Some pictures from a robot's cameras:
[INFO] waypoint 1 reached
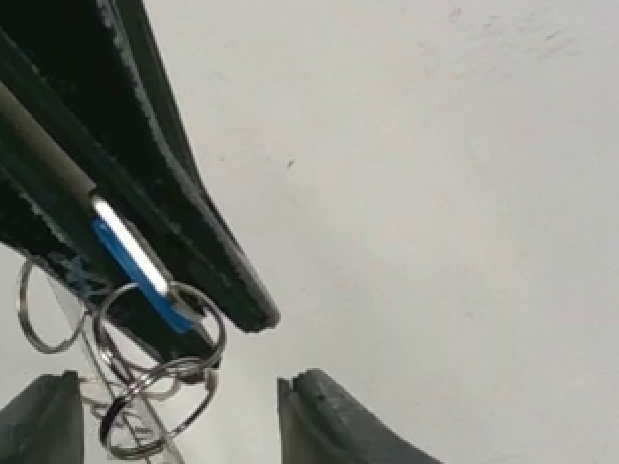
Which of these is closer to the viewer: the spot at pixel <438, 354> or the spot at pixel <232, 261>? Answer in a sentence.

Of the spot at pixel <438, 354> and the spot at pixel <232, 261>, the one in front from the camera's view is the spot at pixel <232, 261>.

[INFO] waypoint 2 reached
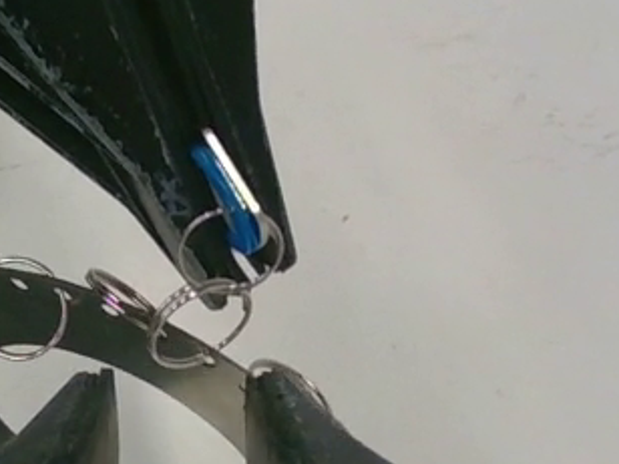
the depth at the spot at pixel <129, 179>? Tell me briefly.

The spot at pixel <129, 179> sits 6 in from the camera.

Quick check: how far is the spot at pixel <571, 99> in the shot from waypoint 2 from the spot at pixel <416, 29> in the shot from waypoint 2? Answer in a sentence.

Taking depth into account, the spot at pixel <571, 99> in the shot from waypoint 2 and the spot at pixel <416, 29> in the shot from waypoint 2 are 5 in apart.

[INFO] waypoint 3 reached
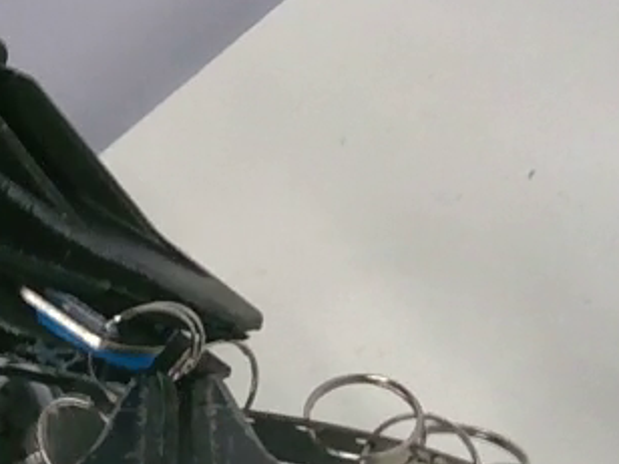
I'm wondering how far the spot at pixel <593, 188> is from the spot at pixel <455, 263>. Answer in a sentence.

The distance of the spot at pixel <455, 263> from the spot at pixel <593, 188> is about 3 in.

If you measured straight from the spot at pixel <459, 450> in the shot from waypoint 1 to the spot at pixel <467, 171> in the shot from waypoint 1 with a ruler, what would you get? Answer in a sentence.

As the crow flies, the spot at pixel <459, 450> in the shot from waypoint 1 to the spot at pixel <467, 171> in the shot from waypoint 1 is 7 in.

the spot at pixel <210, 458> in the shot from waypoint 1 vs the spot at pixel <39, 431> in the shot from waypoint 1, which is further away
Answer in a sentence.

Comparing how far the spot at pixel <210, 458> in the shot from waypoint 1 and the spot at pixel <39, 431> in the shot from waypoint 1 are from the camera, the farther is the spot at pixel <210, 458> in the shot from waypoint 1.

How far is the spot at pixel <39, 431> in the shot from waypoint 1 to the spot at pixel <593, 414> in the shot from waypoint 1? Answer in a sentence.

Measured point to point, the spot at pixel <39, 431> in the shot from waypoint 1 and the spot at pixel <593, 414> in the shot from waypoint 1 are 14 in apart.

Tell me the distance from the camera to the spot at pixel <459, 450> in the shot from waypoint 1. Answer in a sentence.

The spot at pixel <459, 450> in the shot from waypoint 1 has a depth from the camera of 16 in.

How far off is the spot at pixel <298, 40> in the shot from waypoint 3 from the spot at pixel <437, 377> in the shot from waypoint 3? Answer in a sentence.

The 3D distance between the spot at pixel <437, 377> in the shot from waypoint 3 and the spot at pixel <298, 40> in the shot from waypoint 3 comes to 12 in.

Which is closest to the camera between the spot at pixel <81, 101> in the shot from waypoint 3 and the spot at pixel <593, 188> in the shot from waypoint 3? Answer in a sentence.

Looking at the spot at pixel <81, 101> in the shot from waypoint 3 and the spot at pixel <593, 188> in the shot from waypoint 3, the camera sits closer to the spot at pixel <593, 188> in the shot from waypoint 3.

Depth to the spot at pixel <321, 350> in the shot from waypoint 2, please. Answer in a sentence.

In camera coordinates, the spot at pixel <321, 350> in the shot from waypoint 2 has a depth of 18 in.

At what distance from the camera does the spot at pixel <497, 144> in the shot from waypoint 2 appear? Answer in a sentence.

The distance between the lens and the spot at pixel <497, 144> in the shot from waypoint 2 is 23 in.

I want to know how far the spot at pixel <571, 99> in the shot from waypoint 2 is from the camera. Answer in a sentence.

The estimated depth of the spot at pixel <571, 99> in the shot from waypoint 2 from the camera is 25 in.

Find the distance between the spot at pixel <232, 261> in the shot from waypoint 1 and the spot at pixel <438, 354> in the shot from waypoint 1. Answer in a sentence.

The spot at pixel <232, 261> in the shot from waypoint 1 and the spot at pixel <438, 354> in the shot from waypoint 1 sit about 12 in from each other.

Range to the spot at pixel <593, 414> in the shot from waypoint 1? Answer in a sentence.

The spot at pixel <593, 414> in the shot from waypoint 1 appears at a camera distance of 16 in.

